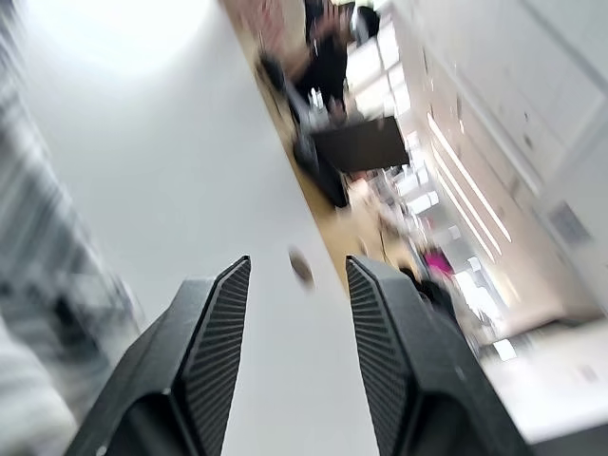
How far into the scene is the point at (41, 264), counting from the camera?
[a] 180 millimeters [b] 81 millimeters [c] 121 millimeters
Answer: [c] 121 millimeters
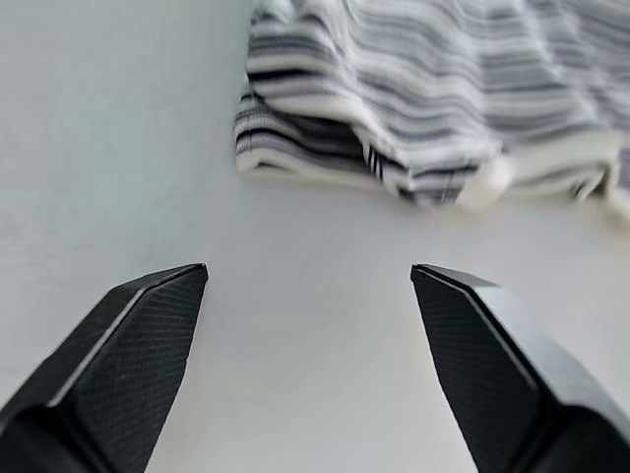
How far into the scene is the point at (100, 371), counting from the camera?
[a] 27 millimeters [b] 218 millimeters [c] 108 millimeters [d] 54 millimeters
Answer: [d] 54 millimeters
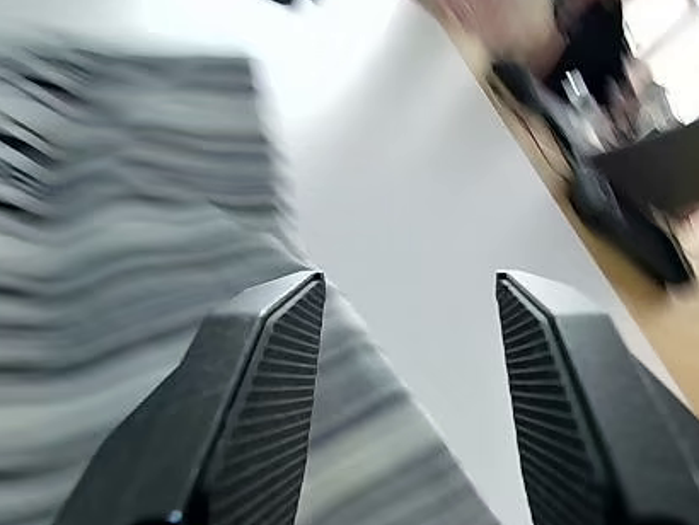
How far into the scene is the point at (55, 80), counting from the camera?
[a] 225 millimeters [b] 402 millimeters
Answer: [a] 225 millimeters
